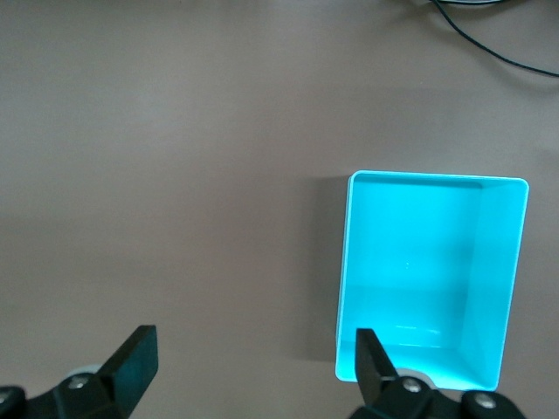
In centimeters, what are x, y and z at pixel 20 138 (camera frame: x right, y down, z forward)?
(-46.1, -12.8, 59.1)

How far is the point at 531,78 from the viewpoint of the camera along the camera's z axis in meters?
0.529

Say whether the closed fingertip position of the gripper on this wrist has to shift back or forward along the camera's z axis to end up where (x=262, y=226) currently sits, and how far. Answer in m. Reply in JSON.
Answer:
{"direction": "forward", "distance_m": 0.424}

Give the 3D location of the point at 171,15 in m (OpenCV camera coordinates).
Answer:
(-0.179, -0.320, 0.547)

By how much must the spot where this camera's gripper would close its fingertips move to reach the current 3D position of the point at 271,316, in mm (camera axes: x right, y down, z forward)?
(-8, 132, 448)

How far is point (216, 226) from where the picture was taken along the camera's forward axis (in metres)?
0.593

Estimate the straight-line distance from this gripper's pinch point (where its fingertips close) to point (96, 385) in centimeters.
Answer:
7.4

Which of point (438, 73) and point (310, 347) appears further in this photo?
point (310, 347)

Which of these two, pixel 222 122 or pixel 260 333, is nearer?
pixel 222 122

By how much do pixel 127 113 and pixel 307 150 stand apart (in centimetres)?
31.3

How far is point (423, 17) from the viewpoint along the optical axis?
525mm

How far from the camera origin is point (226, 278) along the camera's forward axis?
606 mm

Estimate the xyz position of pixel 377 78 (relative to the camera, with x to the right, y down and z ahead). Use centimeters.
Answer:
(15.5, -21.3, 54.2)

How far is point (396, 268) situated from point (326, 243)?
0.423ft

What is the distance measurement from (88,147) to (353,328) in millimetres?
568

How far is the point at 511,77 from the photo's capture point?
530 millimetres

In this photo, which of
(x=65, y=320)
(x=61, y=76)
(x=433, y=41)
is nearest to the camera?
(x=433, y=41)

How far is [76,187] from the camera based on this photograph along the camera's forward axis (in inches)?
23.54

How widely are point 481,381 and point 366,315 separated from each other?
196 mm

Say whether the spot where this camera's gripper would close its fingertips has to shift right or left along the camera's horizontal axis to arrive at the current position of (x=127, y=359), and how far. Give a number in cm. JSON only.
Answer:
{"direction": "left", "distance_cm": 4.5}

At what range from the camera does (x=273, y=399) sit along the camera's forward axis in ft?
2.085

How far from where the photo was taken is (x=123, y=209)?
59.9 centimetres

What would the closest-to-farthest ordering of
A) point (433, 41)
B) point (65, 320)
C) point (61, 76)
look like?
point (433, 41) < point (61, 76) < point (65, 320)

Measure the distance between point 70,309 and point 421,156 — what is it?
2.272 feet

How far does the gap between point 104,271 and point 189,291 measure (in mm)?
163

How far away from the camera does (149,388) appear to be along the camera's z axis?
64.8cm

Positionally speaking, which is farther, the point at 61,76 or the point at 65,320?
the point at 65,320
